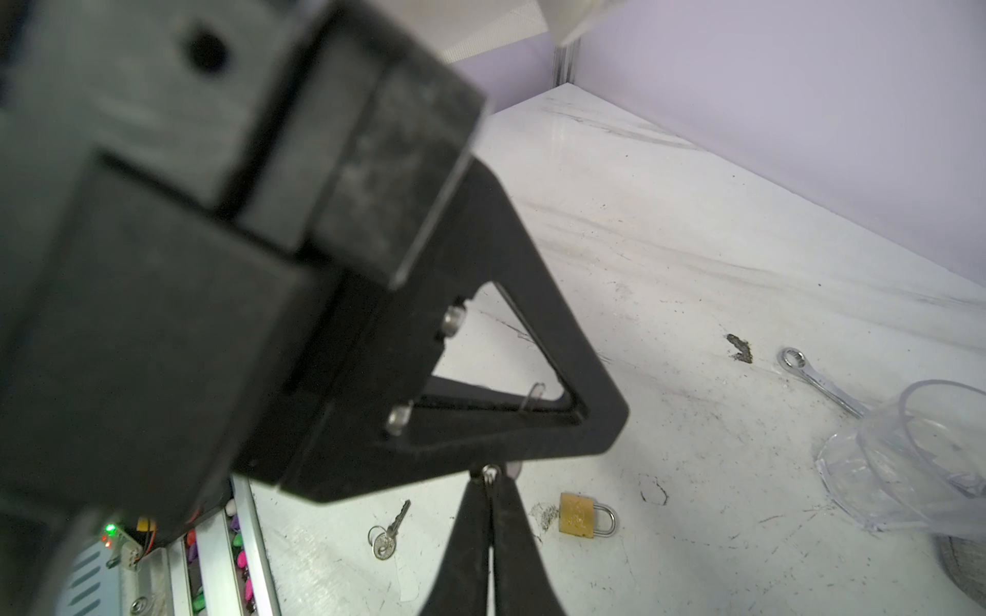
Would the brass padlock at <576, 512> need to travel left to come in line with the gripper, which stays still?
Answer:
Yes.
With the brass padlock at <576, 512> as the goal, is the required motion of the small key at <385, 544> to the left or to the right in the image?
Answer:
Right.
